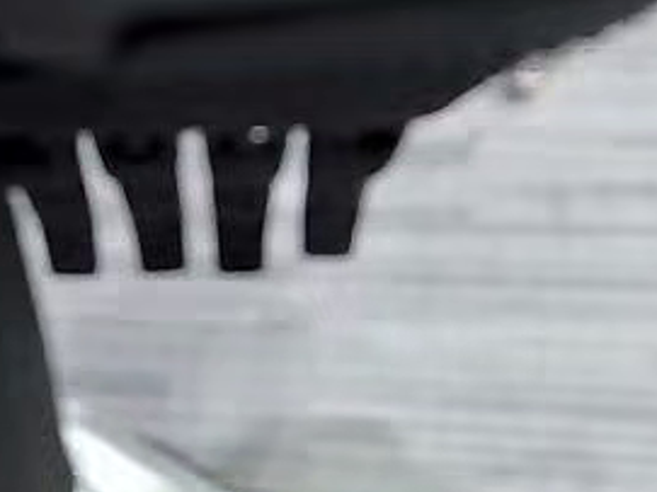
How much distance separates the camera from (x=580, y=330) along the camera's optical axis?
0.663 meters

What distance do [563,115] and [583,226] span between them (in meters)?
0.124

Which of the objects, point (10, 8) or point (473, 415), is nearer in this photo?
point (10, 8)

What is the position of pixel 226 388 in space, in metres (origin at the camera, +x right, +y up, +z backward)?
(-0.095, -0.133, -0.663)

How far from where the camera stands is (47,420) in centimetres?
9.0

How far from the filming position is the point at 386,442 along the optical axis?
0.630 m

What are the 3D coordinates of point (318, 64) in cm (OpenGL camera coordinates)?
(-0.1, 1.5, -6.2)

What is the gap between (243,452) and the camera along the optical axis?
2.086ft

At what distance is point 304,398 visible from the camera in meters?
0.654

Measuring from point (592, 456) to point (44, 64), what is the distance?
630mm

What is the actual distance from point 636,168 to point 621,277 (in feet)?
0.372

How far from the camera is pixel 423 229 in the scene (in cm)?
72.2

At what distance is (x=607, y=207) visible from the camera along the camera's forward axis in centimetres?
71.5

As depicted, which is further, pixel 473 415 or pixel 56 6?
pixel 473 415

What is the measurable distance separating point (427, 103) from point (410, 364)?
0.605m

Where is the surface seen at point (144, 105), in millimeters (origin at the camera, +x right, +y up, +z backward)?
(-17, 13, -65)

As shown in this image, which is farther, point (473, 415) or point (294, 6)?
point (473, 415)

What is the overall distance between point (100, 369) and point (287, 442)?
19.8cm

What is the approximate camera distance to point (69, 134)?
72 millimetres

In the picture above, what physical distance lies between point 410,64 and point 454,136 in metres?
0.716

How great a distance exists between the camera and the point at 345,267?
71.0 cm
